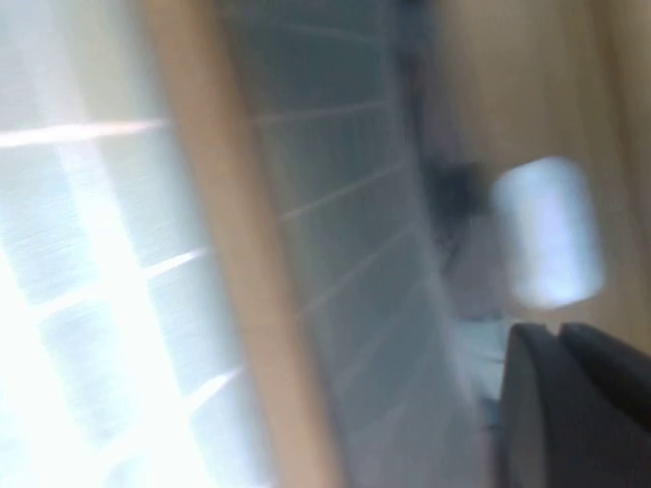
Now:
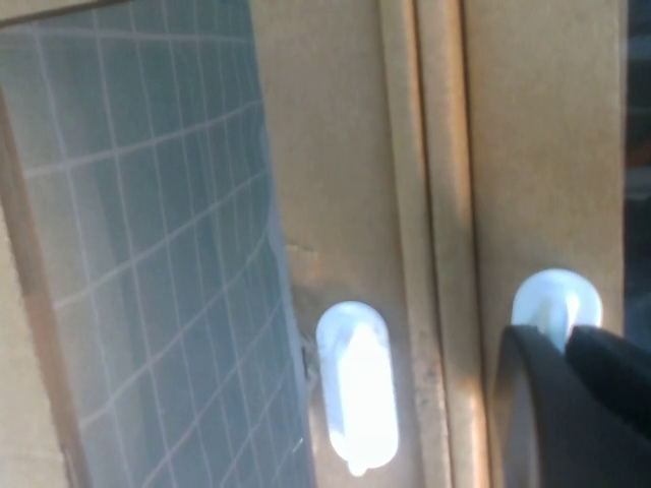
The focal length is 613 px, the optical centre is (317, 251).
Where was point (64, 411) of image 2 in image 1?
[296, 284]
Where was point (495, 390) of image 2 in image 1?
on the gripper
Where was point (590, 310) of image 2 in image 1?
out of view
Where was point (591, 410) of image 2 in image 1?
on the gripper
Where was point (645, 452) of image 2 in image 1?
on the gripper
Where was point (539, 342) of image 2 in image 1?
on the gripper
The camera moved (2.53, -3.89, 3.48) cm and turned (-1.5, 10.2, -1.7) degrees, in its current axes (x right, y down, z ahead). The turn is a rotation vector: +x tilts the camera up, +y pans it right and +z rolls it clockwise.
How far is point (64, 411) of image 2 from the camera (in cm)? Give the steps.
Same point in image 1: (296, 284)
Lens distortion: small
Without the rotation = (296, 284) rotated by (1.5, -10.2, 1.7) degrees = (184, 266)
Shift in y = 266 - 411 = -145 px
Pixels from centre = 266 - 251 = 15 px
Depth = (focal length * move down - pixels from centre * move ahead) / shift = (613 * (-3.89) - 15 * 3.48) / (-145) = (-2384.57 - 52.2) / (-145) = -2436.77 / (-145) = 16.8 cm
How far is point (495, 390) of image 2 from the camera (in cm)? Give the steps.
Same point in image 1: it moves with the camera, so can't triangulate
Depth by eye ≈ 11.9 cm
